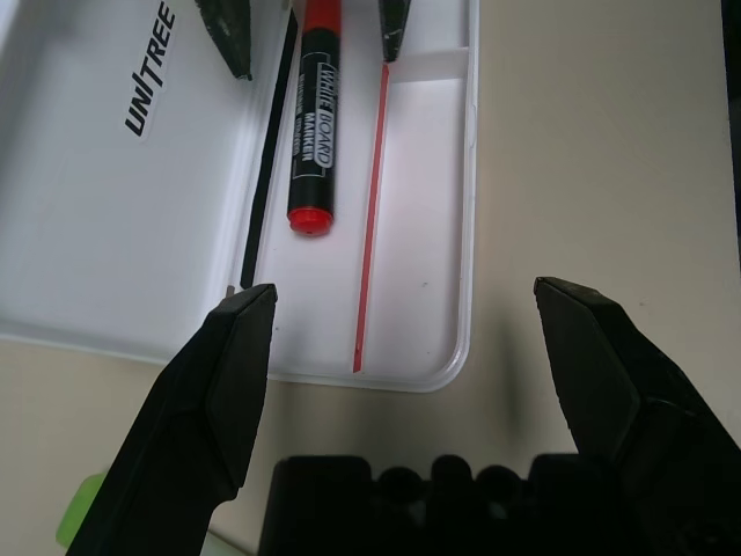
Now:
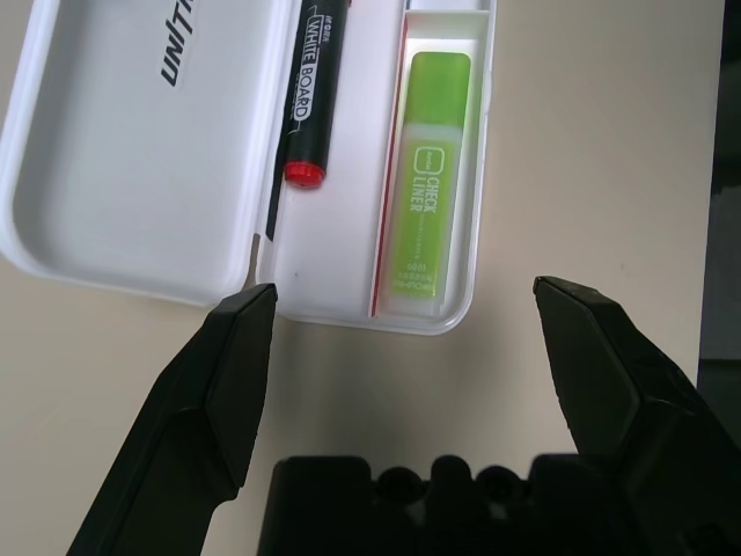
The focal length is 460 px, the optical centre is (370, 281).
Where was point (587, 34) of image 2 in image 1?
[575, 65]
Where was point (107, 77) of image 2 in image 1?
[61, 129]
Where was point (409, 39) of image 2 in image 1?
[392, 84]
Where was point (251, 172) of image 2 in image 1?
[228, 223]
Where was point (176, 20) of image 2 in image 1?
[144, 73]
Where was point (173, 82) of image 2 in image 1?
[139, 133]
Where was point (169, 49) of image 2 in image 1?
[135, 100]
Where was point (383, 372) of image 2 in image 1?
[373, 435]
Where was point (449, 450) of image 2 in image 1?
hidden
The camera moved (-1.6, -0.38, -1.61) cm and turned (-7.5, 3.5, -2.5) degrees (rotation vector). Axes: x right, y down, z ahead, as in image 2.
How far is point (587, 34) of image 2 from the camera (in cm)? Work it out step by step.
Match in image 1: (575, 65)
Lens distortion: small
Corrected for the turn = (575, 65) rotated by (7.5, -3.5, 2.5) degrees = (566, 3)
Shift in y = 3 - 34 = -31 px
Pixels from centre = 3 - 281 = -278 px
Depth = (focal length * move down - pixels from centre * move ahead) / shift = (460 * (-0.38) - (-278) * (-1.61)) / (-31) = (-174.8 - 447.58) / (-31) = -622.38 / (-31) = 20.1 cm
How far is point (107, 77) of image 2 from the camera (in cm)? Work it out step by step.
Match in image 1: (61, 129)
Lens distortion: small
Corrected for the turn = (61, 129) rotated by (7.5, -3.5, 2.5) degrees = (8, 34)
Shift in x = 8 - 107 = -99 px
Pixels from centre = 8 - 370 = -362 px
Depth = (focal length * move right - pixels from centre * move ahead) / shift = (460 * (-1.6) - (-362) * (-1.61)) / (-99) = (-736 - 582.82) / (-99) = -1318.82 / (-99) = 13.3 cm
